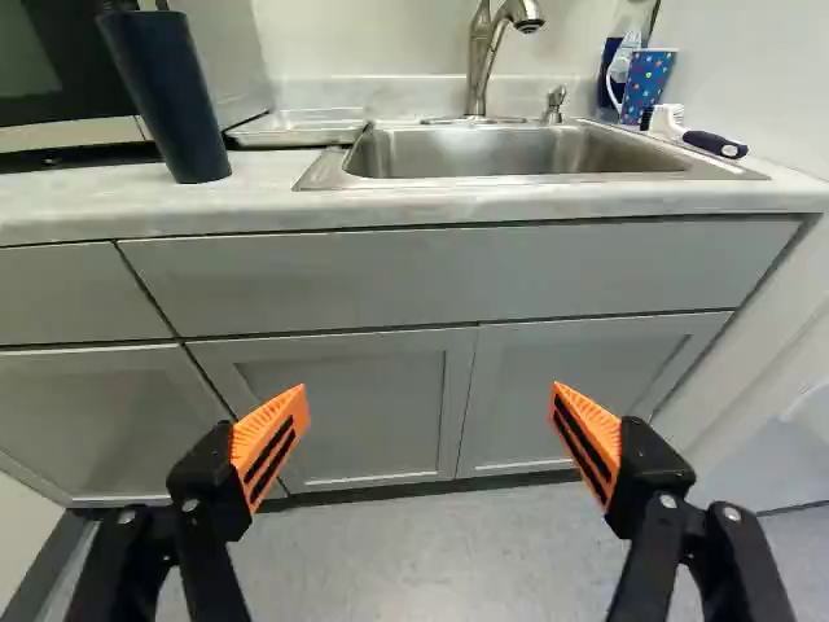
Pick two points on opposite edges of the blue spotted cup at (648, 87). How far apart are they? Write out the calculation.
Actual size ~ 8.3 cm
Edges: (627, 80), (662, 92)
Size in pixels = sqrt((662 - 627)**2 + (92 - 80)**2) = 37 px
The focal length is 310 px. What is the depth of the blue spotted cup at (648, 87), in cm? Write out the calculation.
Depth = focal length * actual size / size in pixels = 310 * 8.3 / 37 = 69.5 cm
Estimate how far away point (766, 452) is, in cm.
53.7
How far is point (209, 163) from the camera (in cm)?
39.4
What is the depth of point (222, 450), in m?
0.118
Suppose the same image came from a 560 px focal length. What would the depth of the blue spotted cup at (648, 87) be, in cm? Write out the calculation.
Depth = focal length * actual size / size in pixels = 560 * 8.3 / 37 = 125.6 cm
